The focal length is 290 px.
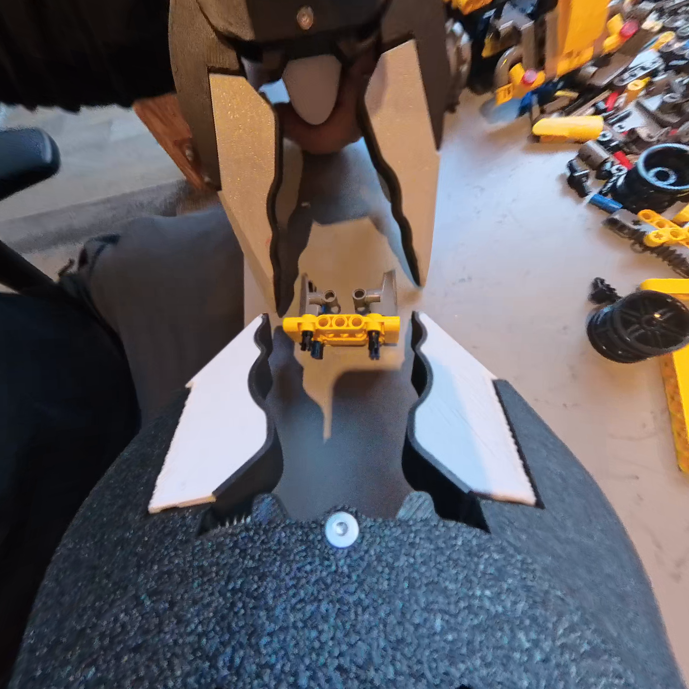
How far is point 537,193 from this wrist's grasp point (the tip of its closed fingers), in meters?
0.146

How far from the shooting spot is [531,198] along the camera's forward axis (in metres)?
0.178

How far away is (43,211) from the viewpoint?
4.246 feet

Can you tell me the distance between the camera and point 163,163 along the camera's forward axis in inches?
50.06

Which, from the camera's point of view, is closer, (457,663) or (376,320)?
(457,663)

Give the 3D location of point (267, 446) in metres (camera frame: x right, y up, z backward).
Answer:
(-0.019, -0.025, -0.071)

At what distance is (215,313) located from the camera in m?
0.303

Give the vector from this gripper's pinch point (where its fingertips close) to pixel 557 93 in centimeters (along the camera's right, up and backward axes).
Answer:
(14.1, 15.1, -3.8)

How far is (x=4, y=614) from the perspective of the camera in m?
0.162

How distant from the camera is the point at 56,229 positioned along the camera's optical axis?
1.246 metres

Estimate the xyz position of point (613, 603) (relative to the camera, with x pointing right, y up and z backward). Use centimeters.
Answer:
(4.3, -4.2, -4.6)

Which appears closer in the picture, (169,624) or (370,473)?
(169,624)

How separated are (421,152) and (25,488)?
27.3 cm

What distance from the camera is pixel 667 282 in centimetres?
14.5

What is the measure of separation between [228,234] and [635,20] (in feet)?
1.154

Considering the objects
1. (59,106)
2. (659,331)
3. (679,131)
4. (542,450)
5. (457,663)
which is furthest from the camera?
(59,106)

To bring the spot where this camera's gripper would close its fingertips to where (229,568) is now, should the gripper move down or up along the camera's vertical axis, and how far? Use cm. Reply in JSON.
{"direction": "down", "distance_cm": 5.0}

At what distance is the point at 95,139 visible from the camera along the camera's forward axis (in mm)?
1398

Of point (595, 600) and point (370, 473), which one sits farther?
point (370, 473)

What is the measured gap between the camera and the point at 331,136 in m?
0.160

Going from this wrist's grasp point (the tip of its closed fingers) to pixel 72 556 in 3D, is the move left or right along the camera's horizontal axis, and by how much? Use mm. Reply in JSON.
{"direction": "left", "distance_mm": 48}

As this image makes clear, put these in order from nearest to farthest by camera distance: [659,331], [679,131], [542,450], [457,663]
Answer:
[457,663] → [542,450] → [659,331] → [679,131]

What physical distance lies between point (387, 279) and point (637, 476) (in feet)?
0.474

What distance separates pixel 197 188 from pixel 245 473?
1383mm

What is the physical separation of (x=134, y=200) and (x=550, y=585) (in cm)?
163.0

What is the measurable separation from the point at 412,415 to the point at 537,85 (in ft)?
0.737

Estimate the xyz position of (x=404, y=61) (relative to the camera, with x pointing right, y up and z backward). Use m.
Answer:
(0.024, 0.113, -0.115)
